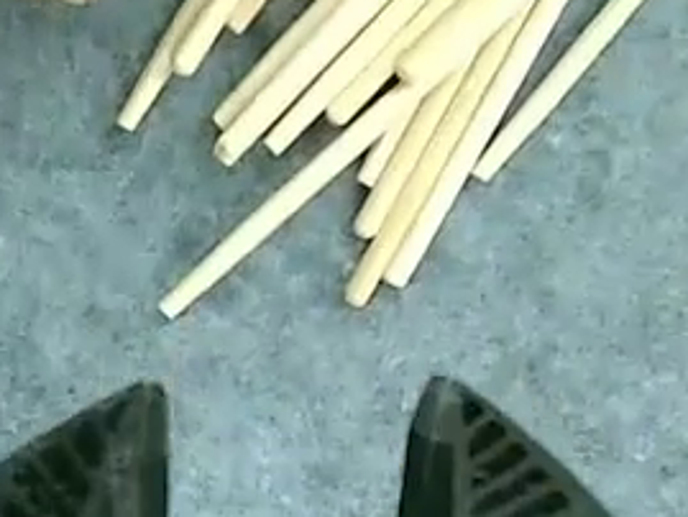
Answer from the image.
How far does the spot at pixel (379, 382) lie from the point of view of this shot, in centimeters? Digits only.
26.1
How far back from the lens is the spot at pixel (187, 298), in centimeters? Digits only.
24.5
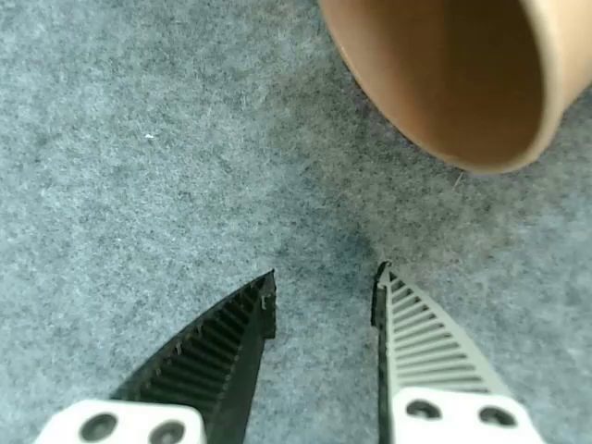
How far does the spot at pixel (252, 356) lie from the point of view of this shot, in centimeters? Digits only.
11.1
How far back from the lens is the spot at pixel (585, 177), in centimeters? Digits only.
12.6
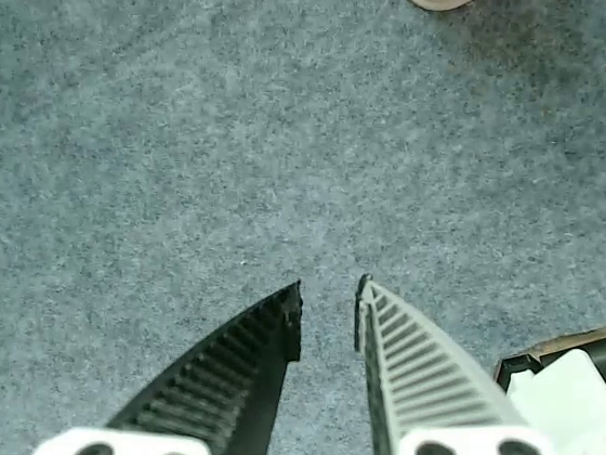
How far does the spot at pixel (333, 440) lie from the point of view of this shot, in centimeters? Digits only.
28.4
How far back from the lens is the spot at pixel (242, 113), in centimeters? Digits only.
23.7
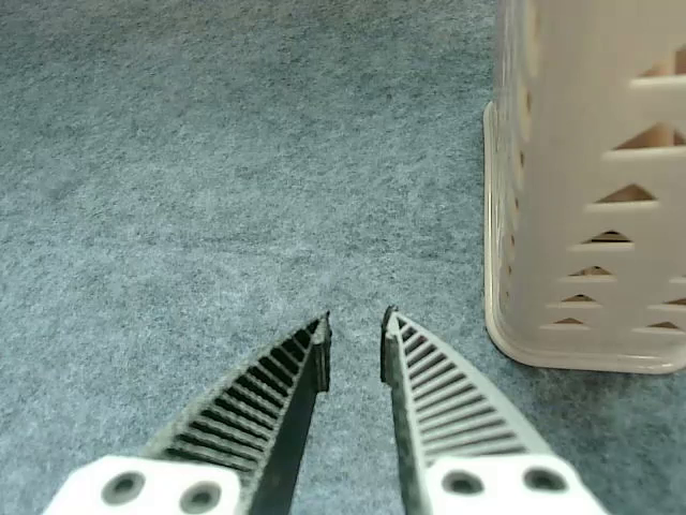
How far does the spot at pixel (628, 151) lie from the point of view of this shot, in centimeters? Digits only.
9.0
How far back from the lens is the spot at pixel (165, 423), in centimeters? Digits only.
19.6
